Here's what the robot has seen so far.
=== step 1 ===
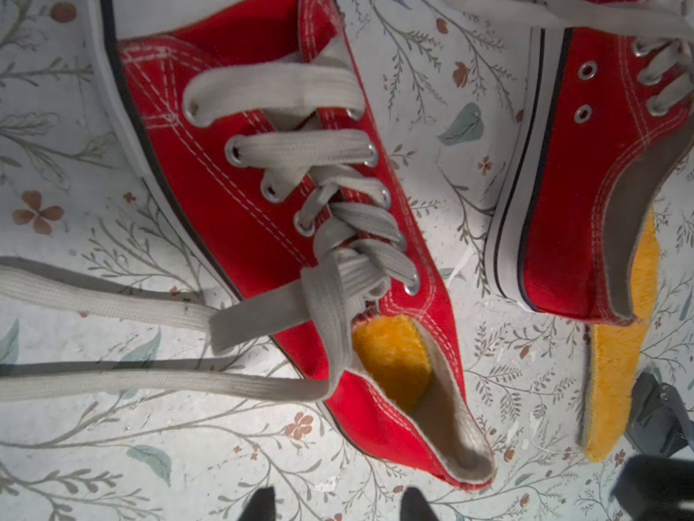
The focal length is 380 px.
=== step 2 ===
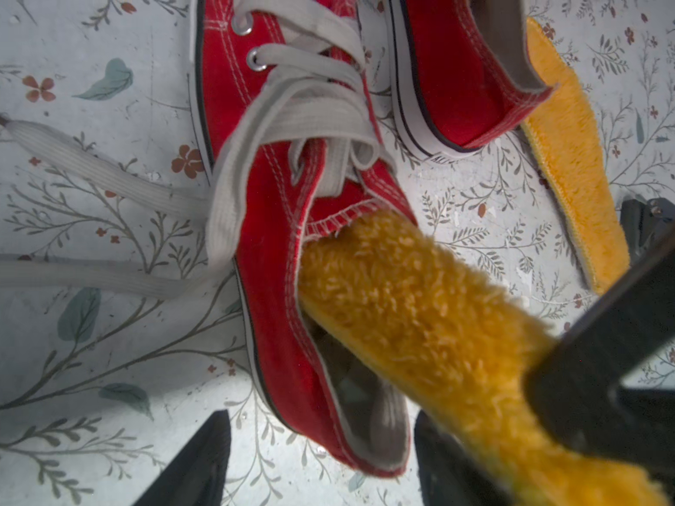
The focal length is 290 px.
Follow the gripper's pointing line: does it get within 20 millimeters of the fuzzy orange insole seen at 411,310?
No.
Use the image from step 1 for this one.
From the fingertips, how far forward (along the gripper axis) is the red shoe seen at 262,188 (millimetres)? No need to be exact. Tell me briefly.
62 millimeters along the approach axis.
